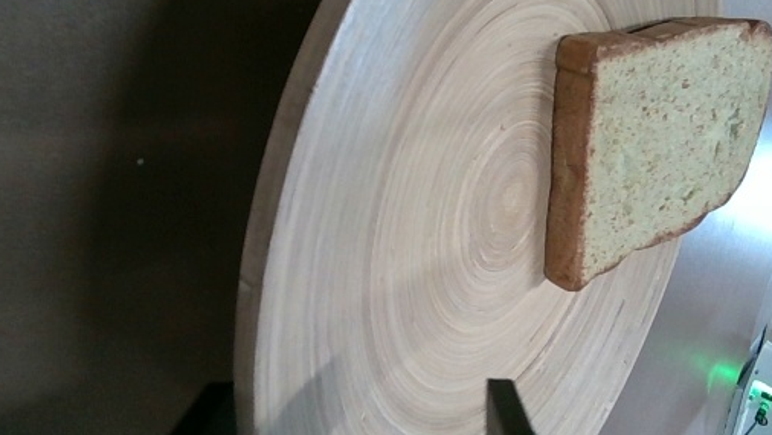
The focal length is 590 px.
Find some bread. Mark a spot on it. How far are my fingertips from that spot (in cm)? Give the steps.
Where the fingertips would meet: pixel (362, 405), depth ≈ 16.4 cm
Bread: pixel (661, 99), depth ≈ 26.1 cm
Forward = object depth - fingertip depth = 26.1 - 16.4 = 9.7 cm
Right of the fingertips ≈ 12.6 cm
Down from the fingertips ≈ -9.9 cm
Total distance = √(forward² + right² + down²) = √(9.7² + 12.6² + (-9.9)²) = 18.7 cm
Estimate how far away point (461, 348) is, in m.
0.24
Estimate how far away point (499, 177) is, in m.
0.24
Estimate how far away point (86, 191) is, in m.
0.13
